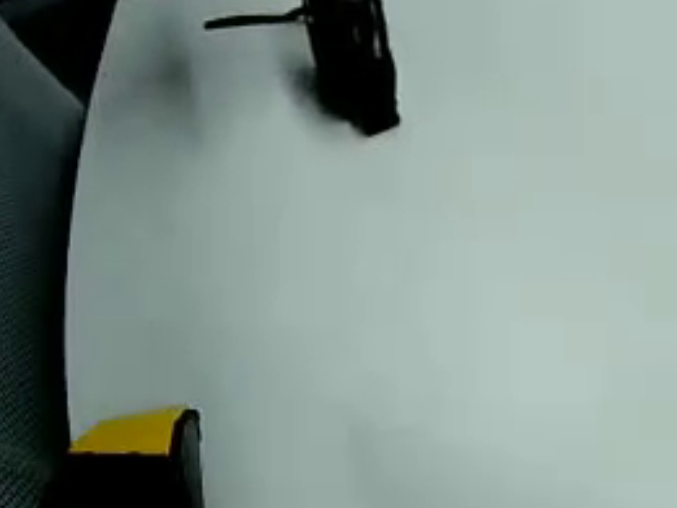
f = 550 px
the spot at pixel column 520, row 501-the tape measure at column 348, row 45 closer to camera: spot at pixel column 520, row 501
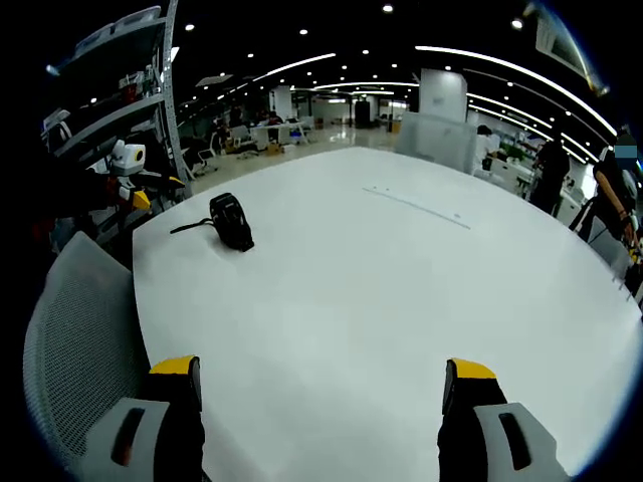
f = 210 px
the spot at pixel column 341, row 397-the tape measure at column 230, row 220 closer to camera: spot at pixel column 341, row 397
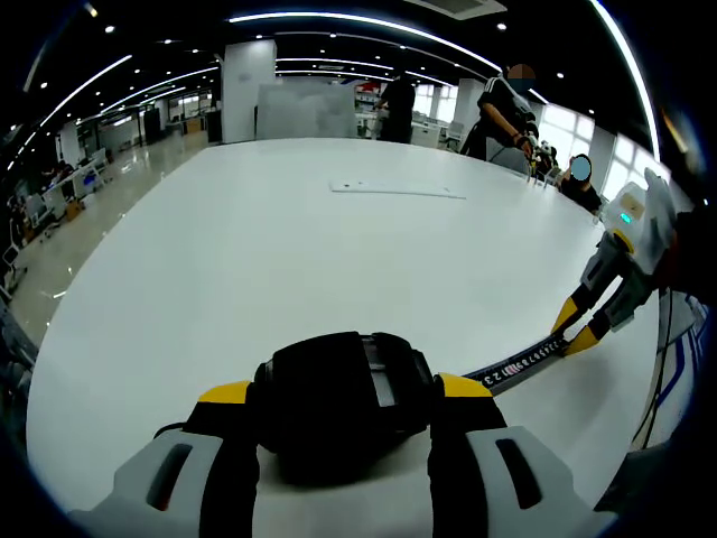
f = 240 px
the black tape measure case at column 342, row 397-the blade at column 521, row 363 closer to camera: black tape measure case
